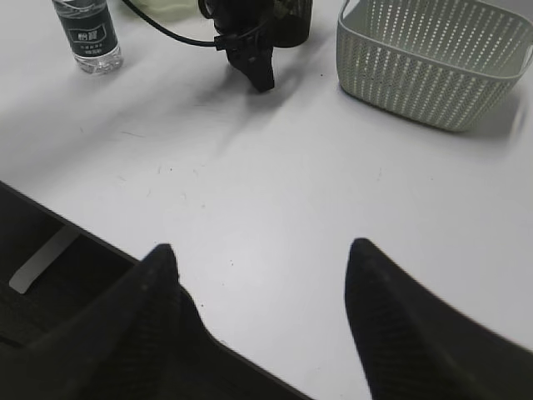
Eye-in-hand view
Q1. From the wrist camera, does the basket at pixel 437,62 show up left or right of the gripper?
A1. right

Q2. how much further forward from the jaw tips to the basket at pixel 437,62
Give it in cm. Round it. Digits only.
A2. 32

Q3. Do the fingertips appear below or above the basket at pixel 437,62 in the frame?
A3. below

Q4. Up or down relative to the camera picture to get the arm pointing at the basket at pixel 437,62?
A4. up

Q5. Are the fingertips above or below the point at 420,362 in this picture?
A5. above

